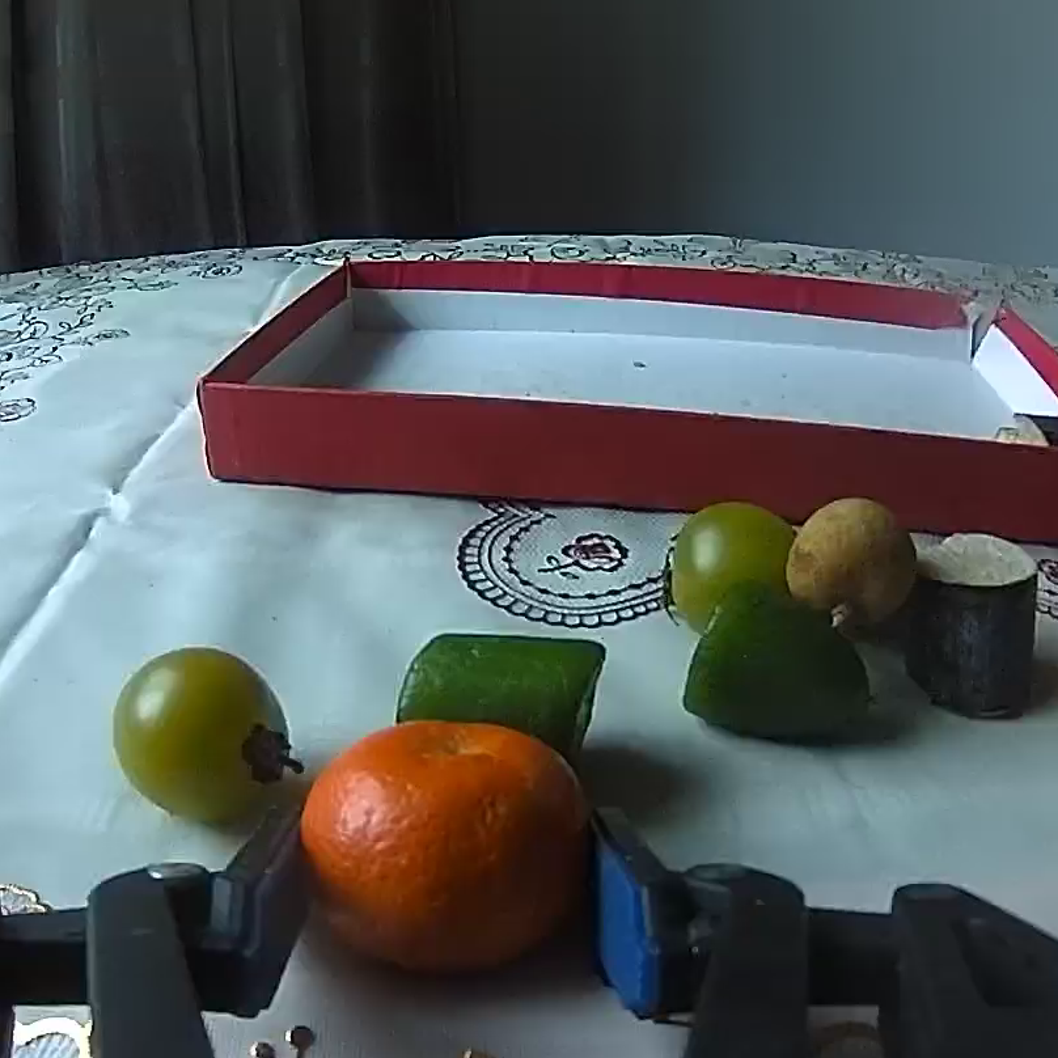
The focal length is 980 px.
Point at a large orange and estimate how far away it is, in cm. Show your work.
Position in the image: (447, 845)
Endpoints: (444, 722), (444, 973)
Apparent size = 973 - 722 = 251 px
Real size ≈ 3.8 cm
Depth = focal length · real size / apparent size = 980 · 3.8 / 251 = 14.8 cm
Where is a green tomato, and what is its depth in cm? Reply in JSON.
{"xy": [198, 733], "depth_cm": 17.1}
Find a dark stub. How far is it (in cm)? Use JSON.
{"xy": [973, 622], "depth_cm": 19.8}
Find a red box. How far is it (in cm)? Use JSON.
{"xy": [663, 445], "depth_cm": 27.8}
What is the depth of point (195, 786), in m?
0.173
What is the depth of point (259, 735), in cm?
17.6
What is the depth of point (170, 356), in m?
0.447
